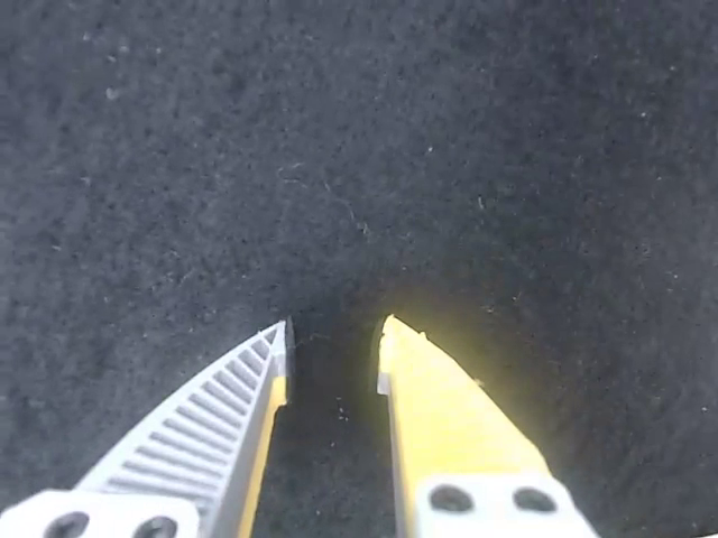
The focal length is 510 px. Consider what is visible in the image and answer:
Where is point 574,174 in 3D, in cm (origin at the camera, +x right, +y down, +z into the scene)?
(5.1, -2.0, 11.5)

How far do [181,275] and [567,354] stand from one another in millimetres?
92

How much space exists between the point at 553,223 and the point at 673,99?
38 mm

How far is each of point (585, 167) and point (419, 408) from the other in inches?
2.61

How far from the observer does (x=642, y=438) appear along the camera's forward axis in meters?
0.13

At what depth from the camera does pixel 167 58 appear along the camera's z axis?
98 mm

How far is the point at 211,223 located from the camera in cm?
10.6

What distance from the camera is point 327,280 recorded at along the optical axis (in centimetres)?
11.2

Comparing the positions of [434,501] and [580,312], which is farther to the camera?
[580,312]

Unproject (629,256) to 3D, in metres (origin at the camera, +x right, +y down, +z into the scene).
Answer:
(0.066, -0.001, 0.120)

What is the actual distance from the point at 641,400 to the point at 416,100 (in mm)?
93

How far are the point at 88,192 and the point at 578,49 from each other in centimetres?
10.6

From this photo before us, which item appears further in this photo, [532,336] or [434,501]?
[532,336]

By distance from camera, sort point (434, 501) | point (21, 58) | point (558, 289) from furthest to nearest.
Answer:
point (558, 289), point (21, 58), point (434, 501)

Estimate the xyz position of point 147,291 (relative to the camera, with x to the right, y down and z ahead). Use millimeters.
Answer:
(-42, 6, 108)

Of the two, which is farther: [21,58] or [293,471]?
[293,471]

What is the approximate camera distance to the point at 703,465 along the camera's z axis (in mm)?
134

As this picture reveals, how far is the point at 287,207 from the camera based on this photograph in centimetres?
10.8

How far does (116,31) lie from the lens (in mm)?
95

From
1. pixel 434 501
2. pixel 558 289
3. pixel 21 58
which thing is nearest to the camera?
pixel 434 501

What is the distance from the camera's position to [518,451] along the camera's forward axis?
0.269ft

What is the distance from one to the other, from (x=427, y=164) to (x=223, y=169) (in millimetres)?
43

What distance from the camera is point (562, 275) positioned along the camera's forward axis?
0.392 ft
